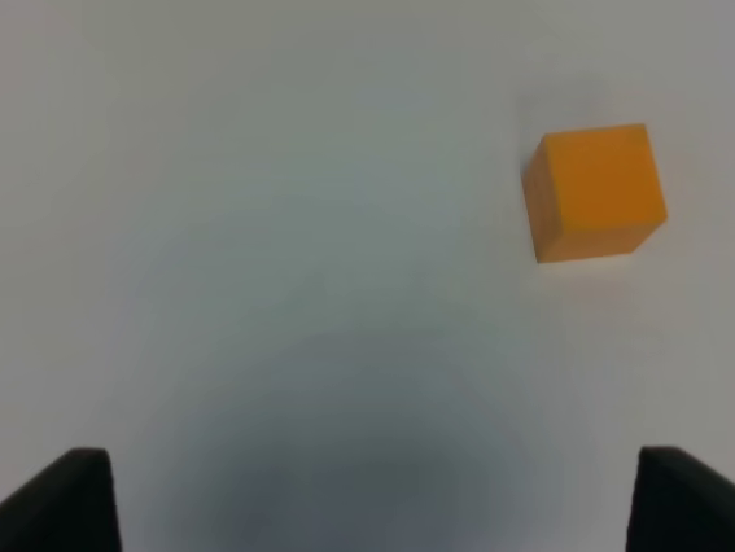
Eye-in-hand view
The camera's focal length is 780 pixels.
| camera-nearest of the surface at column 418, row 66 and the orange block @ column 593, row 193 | The orange block @ column 593, row 193. |
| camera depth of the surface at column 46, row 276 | 31.7 centimeters. |
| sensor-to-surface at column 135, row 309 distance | 31.4 centimeters. |
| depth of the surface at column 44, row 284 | 31.6 centimeters. |
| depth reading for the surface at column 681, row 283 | 32.6 centimeters. |
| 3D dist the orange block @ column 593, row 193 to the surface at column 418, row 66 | 10.7 centimeters. |
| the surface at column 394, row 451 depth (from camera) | 29.9 centimeters. |
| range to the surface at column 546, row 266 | 32.7 centimeters. |
